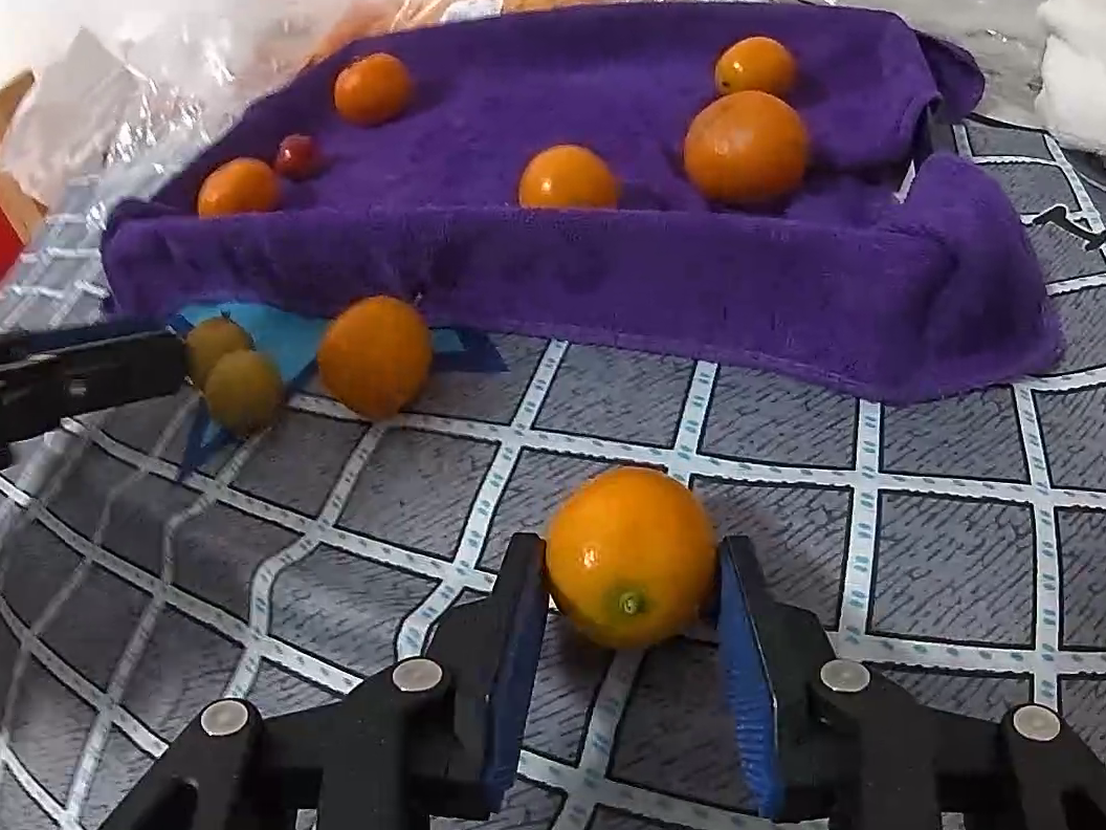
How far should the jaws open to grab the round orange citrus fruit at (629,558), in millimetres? Maybe 30mm.
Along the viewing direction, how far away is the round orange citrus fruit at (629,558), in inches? Maybe 4.0in.
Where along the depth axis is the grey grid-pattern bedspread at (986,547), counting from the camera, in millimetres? The camera is 118mm from the grey grid-pattern bedspread at (986,547).
